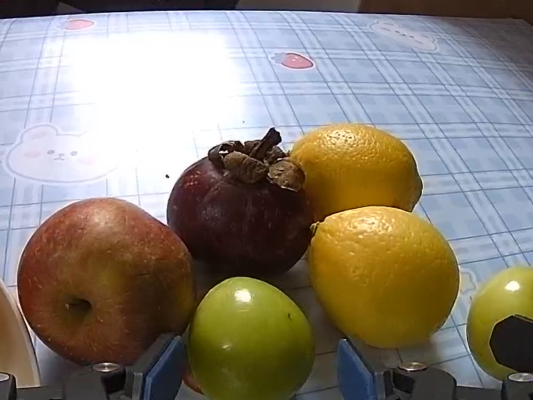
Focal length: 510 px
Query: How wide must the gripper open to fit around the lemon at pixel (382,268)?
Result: 0.058m
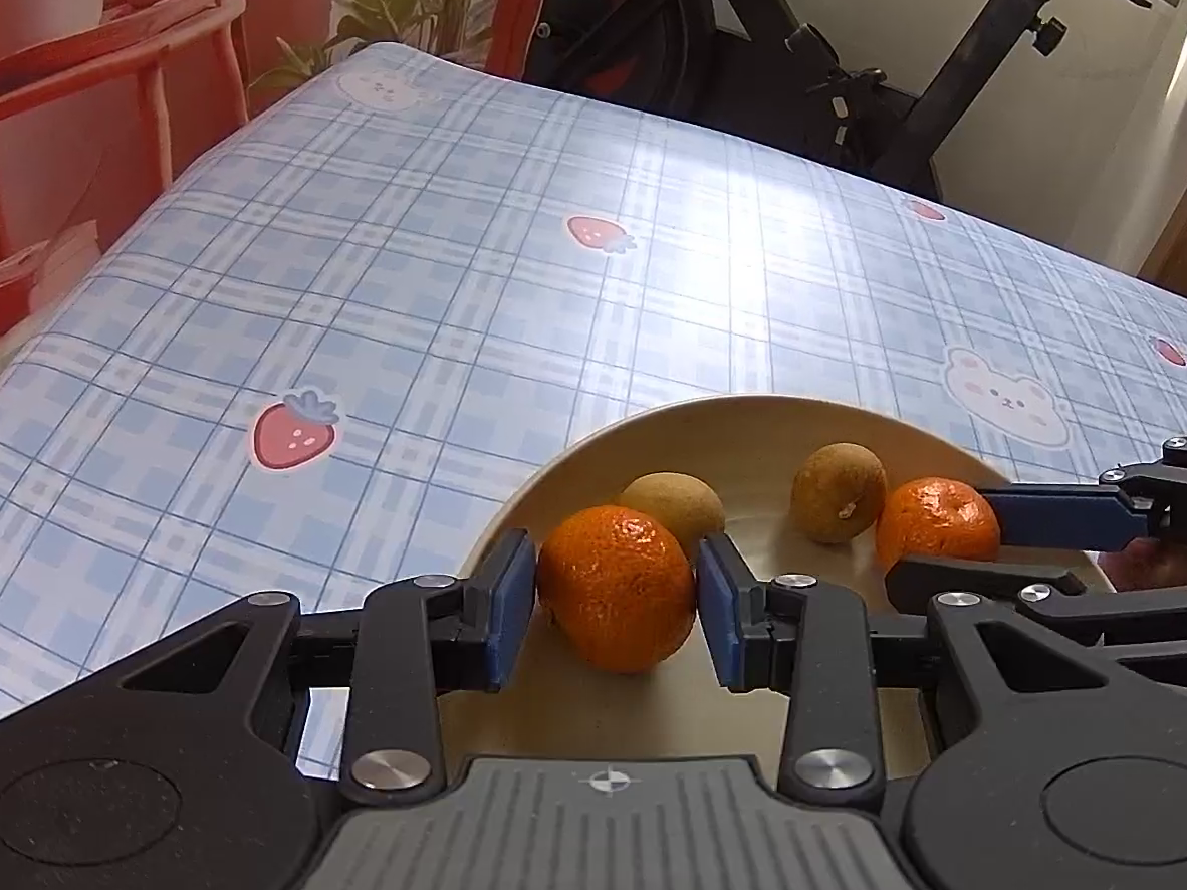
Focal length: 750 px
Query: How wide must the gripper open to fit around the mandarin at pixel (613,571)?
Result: 0.028m
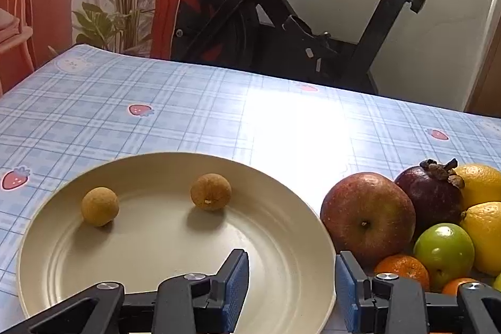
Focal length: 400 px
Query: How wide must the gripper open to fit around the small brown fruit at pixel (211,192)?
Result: 0.029m
